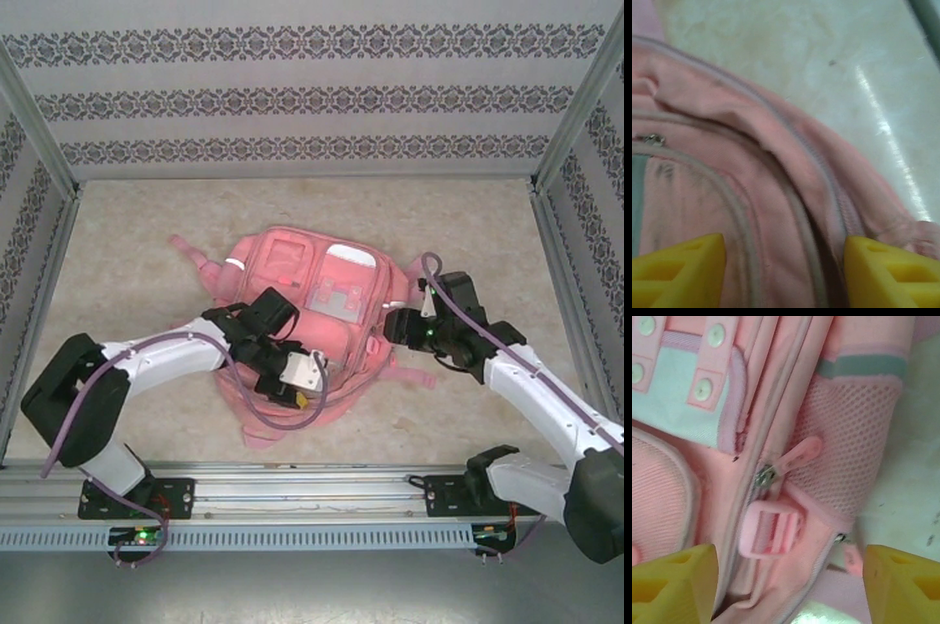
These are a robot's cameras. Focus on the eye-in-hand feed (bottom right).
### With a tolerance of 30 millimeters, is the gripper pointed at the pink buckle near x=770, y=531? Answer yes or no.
No.

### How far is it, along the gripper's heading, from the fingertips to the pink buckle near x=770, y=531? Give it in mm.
63 millimeters.

